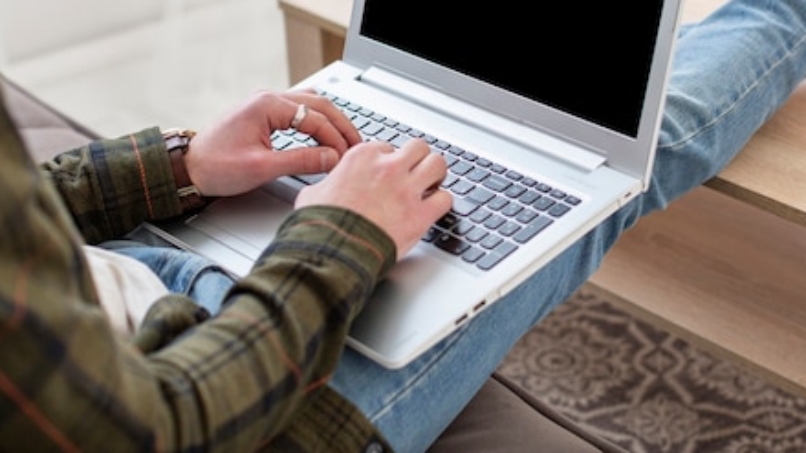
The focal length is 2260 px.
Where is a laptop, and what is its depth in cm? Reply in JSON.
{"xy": [493, 54], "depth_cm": 206.7}
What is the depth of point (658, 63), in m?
1.921
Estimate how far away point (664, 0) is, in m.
1.919
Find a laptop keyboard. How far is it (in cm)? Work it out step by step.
Position in the image: (473, 189)
Edge pixels: (279, 131), (543, 230)
Span in pixels = sqrt((543 - 279)^2 + (230 - 131)^2) = 282 px
True span ≈ 23.9 cm
Distance from the camera = focal length * true span / span in pixels = 2260 * 23.9 / 282 = 191.5 cm
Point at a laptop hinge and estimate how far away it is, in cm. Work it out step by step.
Position in the image: (484, 120)
Edge pixels: (363, 72), (601, 164)
Span in pixels = sqrt((601 - 363)^2 + (164 - 72)^2) = 255 px
True span ≈ 23.1 cm
Distance from the camera = focal length * true span / span in pixels = 2260 * 23.1 / 255 = 204.7 cm
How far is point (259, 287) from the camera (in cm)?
165.9
